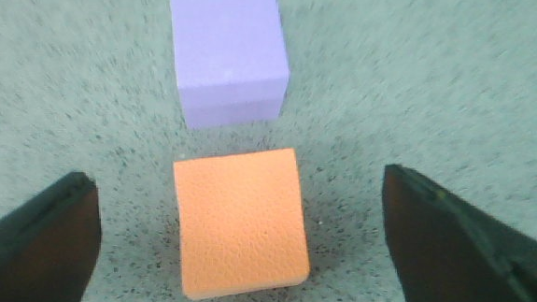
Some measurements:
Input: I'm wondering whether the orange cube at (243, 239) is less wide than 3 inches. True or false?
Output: true
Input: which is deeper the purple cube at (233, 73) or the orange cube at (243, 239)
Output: the purple cube
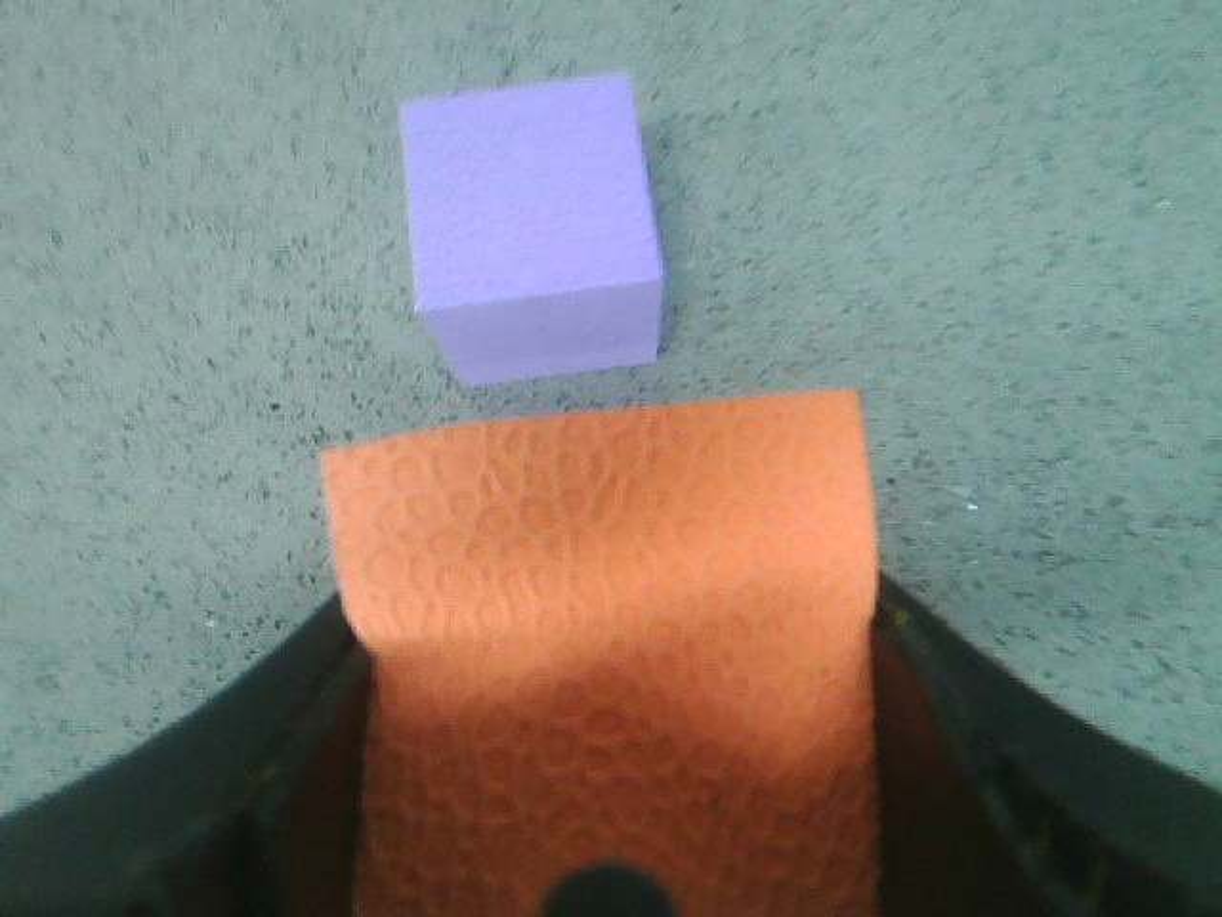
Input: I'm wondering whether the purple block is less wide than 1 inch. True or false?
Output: false
